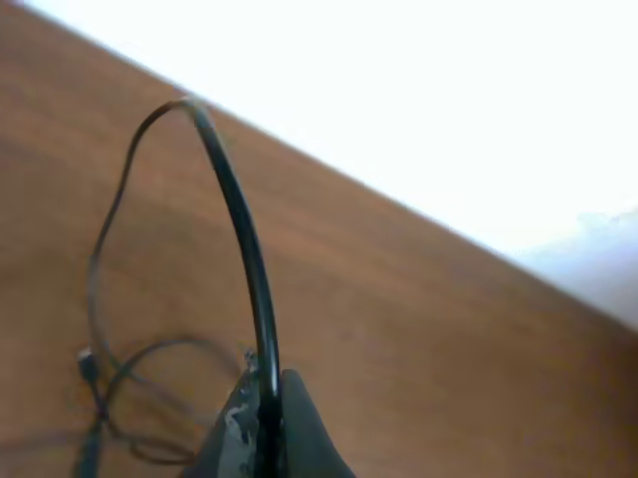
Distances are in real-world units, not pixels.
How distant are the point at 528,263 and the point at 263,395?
72.2cm

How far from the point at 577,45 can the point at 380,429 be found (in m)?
0.40

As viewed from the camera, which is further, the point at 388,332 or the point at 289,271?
the point at 388,332

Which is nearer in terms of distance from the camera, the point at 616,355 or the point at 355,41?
the point at 355,41

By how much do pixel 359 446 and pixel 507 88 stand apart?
0.38 metres

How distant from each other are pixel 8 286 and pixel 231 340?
0.607ft

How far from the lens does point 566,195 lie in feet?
1.87

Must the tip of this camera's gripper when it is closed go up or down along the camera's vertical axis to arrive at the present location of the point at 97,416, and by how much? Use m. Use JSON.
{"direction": "down", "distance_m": 0.098}

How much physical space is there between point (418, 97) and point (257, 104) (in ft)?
0.57

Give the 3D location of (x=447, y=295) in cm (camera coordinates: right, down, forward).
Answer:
(16.9, 7.5, 59.0)

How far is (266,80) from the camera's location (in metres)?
0.45

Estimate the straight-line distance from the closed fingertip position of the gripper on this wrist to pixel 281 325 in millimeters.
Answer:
336

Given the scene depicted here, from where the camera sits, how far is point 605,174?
20.96 inches

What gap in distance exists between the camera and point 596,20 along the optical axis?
38.1 centimetres

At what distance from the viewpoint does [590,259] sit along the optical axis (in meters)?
0.69

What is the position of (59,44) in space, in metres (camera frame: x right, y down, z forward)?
(-0.258, -0.194, 0.405)

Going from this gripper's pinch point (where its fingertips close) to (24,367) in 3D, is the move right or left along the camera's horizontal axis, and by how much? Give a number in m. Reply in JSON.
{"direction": "left", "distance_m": 0.202}

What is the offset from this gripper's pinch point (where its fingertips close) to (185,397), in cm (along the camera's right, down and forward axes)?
(-10.1, 9.7, 25.1)

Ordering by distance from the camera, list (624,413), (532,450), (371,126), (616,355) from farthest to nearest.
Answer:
1. (616,355)
2. (624,413)
3. (532,450)
4. (371,126)

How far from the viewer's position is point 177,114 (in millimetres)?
454

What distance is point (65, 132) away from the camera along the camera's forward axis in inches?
14.76

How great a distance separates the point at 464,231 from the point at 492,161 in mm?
151

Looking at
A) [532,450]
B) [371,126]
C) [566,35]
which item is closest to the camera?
[566,35]

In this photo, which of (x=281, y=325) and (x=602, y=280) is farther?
(x=602, y=280)

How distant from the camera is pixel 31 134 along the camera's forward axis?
0.36 meters

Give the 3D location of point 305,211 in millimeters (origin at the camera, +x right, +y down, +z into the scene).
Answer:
(-17, -32, 503)

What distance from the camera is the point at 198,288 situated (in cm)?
39.1
